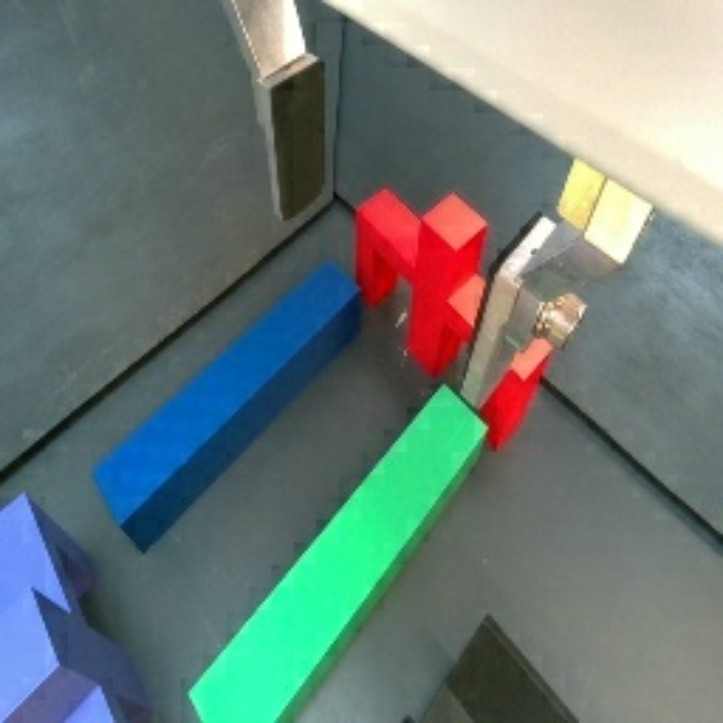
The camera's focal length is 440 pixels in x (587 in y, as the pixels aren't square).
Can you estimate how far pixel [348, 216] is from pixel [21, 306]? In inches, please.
roughly 10.6 inches
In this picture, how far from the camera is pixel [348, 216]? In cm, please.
roughly 43.0 centimeters
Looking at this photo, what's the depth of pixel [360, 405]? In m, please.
roughly 0.332 meters
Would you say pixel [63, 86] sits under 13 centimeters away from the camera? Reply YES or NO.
NO
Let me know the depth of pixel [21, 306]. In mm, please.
roughly 300 millimeters
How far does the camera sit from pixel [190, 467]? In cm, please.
roughly 27.8 centimeters
